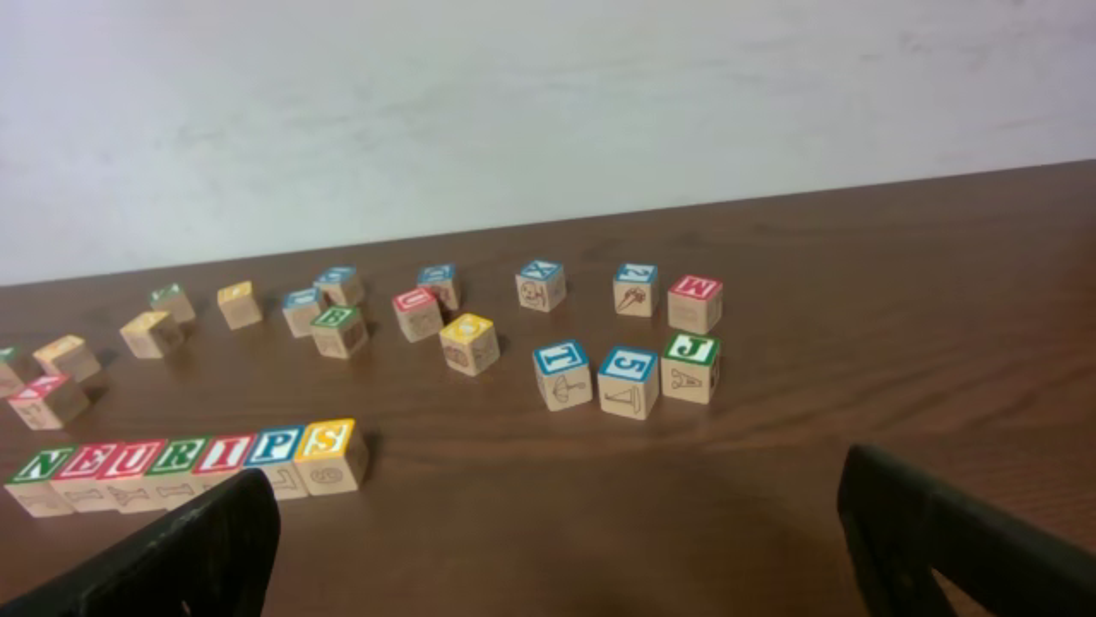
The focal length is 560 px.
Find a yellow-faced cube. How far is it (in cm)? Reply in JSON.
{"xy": [470, 341], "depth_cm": 38.6}
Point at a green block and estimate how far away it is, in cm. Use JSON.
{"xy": [690, 348], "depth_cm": 34.3}
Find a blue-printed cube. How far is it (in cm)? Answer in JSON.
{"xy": [629, 367], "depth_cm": 33.8}
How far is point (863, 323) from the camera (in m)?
0.39
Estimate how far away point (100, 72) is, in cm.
55.8
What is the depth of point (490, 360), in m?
0.41
